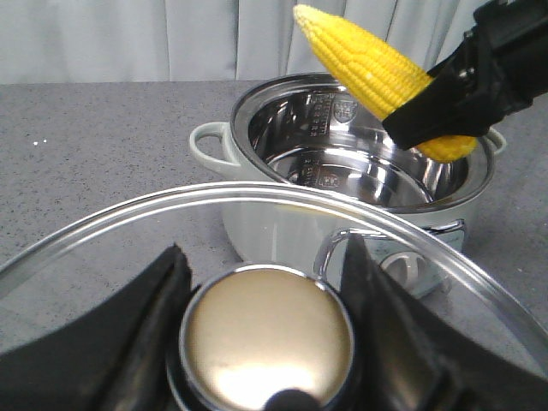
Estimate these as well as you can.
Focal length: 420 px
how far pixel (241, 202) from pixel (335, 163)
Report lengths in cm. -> 30.2 cm or so.
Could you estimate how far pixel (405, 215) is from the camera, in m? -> About 0.300 m from the camera.
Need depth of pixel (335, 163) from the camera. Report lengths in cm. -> It's about 48.8 cm away.
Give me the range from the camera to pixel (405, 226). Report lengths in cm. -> It's roughly 19.2 cm from the lens.
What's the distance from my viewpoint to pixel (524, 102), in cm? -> Somewhere near 27.4 cm.
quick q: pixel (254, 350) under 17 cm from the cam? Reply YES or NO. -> YES
